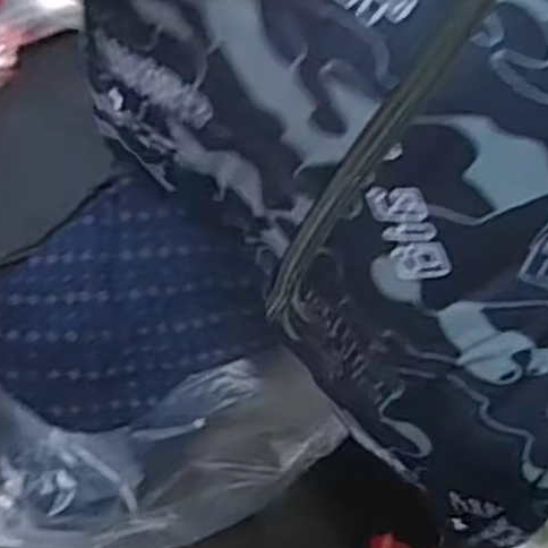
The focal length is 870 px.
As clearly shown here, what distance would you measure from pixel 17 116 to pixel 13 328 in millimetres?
115

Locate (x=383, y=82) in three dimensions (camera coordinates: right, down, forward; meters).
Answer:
(0.034, -0.060, 0.265)

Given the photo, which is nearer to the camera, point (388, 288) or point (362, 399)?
point (388, 288)

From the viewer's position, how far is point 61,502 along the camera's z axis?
0.44 metres

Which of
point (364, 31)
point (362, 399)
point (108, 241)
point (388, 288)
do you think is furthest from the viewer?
point (108, 241)

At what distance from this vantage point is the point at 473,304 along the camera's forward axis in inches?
11.74

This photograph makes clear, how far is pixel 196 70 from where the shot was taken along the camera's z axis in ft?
1.02

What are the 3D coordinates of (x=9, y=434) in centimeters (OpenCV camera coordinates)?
(-12.8, 7.8, 44.1)

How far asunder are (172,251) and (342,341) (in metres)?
0.13

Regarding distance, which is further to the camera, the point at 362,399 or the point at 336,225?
the point at 362,399

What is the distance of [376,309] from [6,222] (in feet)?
0.77

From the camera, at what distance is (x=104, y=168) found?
1.548 feet

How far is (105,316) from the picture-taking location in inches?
17.45

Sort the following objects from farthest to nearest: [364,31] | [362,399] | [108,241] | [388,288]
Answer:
[108,241]
[362,399]
[388,288]
[364,31]

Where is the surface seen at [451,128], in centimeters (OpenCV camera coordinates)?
(5.6, -4.6, 27.0)

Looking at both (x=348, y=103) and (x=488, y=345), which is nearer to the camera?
(x=348, y=103)

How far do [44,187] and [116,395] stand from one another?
0.382 ft

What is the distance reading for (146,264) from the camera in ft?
1.45

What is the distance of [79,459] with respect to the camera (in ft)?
1.48

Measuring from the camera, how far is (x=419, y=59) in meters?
0.26

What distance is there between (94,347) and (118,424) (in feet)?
0.14

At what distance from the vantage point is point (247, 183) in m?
0.33

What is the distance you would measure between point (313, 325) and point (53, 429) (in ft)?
0.55
